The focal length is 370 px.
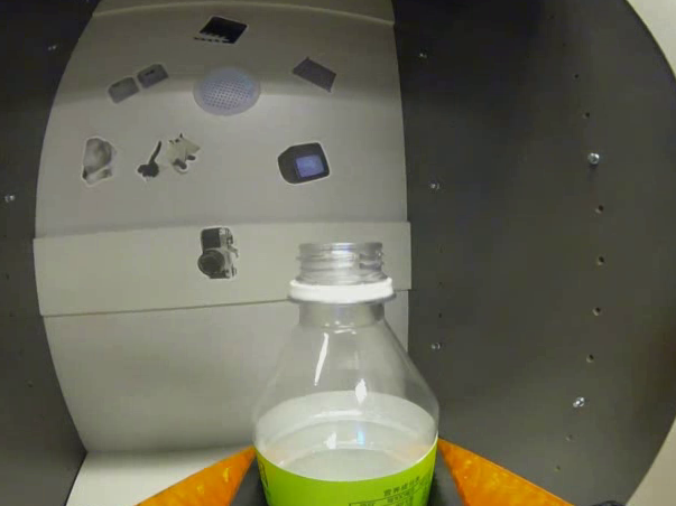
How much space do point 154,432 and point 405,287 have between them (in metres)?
0.30

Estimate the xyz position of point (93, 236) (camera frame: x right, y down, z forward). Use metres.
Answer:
(-0.207, -0.021, 0.253)

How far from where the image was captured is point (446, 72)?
0.935 ft

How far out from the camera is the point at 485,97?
24.2 cm

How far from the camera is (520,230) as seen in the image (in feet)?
0.72

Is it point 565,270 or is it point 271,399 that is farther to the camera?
point 565,270

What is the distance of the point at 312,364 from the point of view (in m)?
0.10

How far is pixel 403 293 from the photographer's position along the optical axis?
35.2 cm

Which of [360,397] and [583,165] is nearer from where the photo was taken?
[360,397]

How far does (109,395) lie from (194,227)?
7.53 inches

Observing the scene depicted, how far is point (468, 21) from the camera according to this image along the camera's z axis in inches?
9.58

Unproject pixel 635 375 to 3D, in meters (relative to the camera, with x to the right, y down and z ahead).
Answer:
(0.156, 0.068, 0.128)

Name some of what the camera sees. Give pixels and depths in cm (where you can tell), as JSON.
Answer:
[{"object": "white cabinet floor", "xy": [122, 481], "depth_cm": 20.2}, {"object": "clear bottle", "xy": [348, 437]}]

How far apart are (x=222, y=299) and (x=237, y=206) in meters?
0.09

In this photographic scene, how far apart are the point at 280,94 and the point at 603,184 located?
11.47 inches

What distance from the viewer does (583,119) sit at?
0.532ft

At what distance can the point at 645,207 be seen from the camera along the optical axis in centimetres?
13.0

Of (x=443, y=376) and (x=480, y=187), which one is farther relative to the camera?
(x=443, y=376)
